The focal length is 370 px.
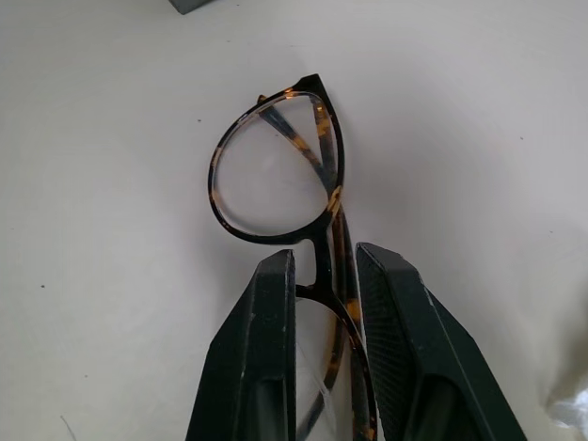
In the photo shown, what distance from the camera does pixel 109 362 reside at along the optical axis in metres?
0.12

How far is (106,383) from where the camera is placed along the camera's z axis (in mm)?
118

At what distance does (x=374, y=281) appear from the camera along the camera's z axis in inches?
3.27

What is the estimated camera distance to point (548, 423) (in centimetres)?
13.3

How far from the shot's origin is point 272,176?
0.14m

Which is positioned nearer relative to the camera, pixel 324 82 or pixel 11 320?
pixel 11 320

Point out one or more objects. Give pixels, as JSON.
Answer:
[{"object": "glasses", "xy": [284, 177]}]

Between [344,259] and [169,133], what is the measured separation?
8.2 cm

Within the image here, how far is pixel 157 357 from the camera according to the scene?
122 mm

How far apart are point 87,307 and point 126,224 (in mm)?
31

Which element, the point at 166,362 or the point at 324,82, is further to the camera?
the point at 324,82

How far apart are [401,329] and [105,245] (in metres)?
0.11

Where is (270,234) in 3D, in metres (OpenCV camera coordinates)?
(-0.009, 0.005, 0.138)

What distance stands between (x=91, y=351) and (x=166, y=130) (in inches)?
3.27

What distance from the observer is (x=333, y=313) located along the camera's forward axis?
0.386ft

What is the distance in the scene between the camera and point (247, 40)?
0.518 feet

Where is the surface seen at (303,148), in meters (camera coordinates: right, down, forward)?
(0.004, -0.029, 0.148)

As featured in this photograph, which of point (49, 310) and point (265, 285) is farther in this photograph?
point (49, 310)
